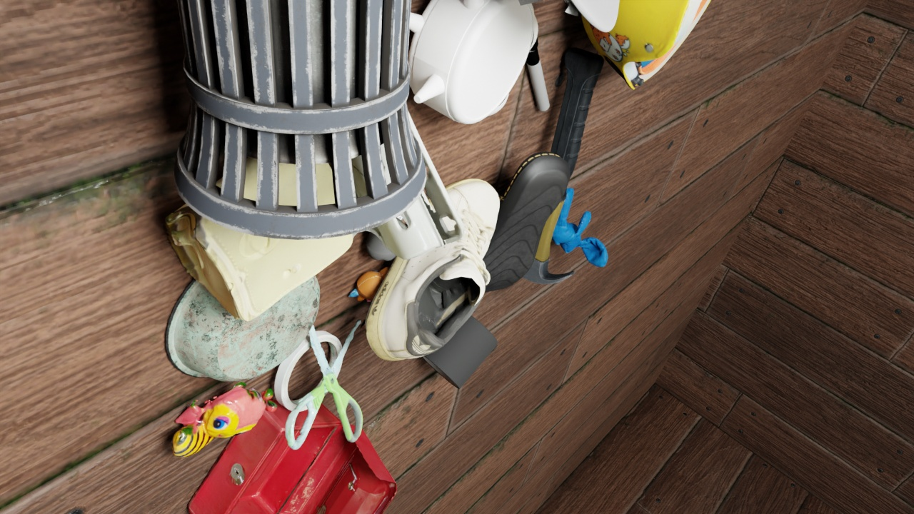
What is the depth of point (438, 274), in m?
0.655
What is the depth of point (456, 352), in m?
0.931
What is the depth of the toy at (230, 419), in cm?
63.7
